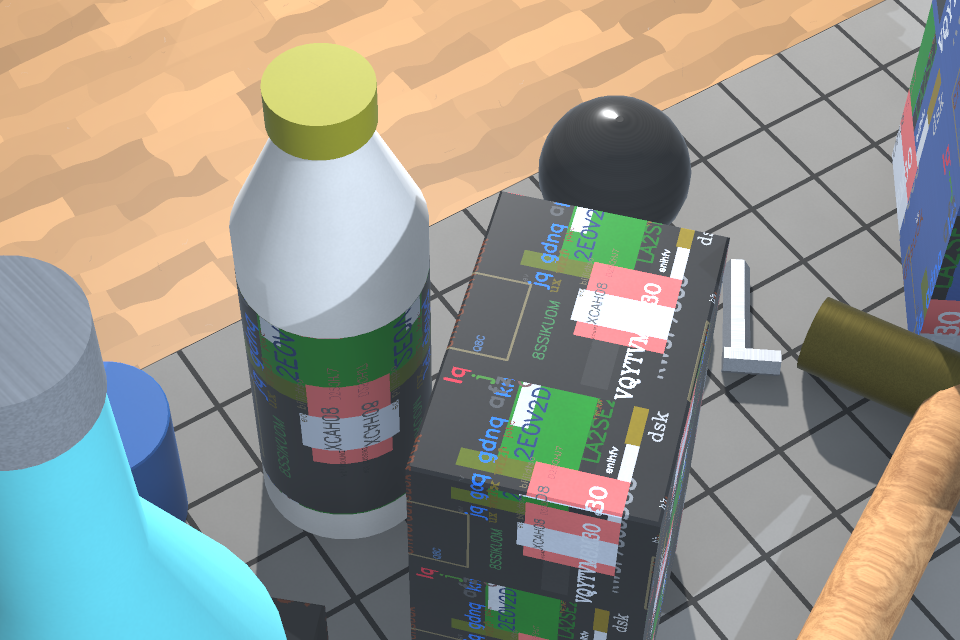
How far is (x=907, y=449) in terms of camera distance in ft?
2.060

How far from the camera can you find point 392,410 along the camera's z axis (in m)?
0.583

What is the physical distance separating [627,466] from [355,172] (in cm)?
11.4

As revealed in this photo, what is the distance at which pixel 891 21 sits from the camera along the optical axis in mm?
780

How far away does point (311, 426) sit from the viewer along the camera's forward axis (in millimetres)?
582

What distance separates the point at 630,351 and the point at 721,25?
1.211 m

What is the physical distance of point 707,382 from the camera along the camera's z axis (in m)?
0.671

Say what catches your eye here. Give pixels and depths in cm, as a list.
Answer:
- ball (617, 160): 66.6 cm
- box (562, 428): 46.8 cm

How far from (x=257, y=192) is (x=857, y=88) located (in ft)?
1.026

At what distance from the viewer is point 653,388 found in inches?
18.73

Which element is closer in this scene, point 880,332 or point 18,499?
point 18,499

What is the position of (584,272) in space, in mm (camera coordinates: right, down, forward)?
(27, -12, 498)

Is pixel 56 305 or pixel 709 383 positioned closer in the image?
pixel 56 305

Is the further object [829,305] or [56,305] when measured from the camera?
[829,305]

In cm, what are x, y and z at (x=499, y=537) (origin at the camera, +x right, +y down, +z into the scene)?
(0.5, 5.3, 47.5)

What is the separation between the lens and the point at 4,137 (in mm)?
1567

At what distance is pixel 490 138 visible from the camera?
1.572 metres

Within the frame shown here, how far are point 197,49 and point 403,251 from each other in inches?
44.62
